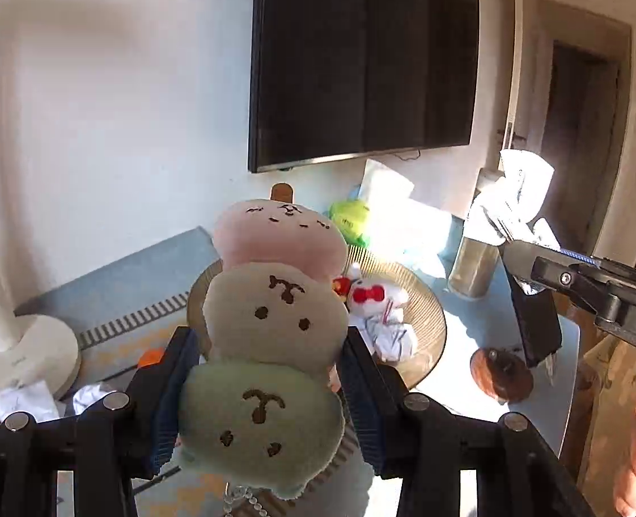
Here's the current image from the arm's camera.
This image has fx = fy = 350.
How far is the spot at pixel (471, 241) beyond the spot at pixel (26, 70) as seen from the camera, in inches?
10.3 inches.
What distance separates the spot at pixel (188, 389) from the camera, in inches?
3.4 inches.
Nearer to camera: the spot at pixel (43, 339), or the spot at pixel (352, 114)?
The spot at pixel (43, 339).
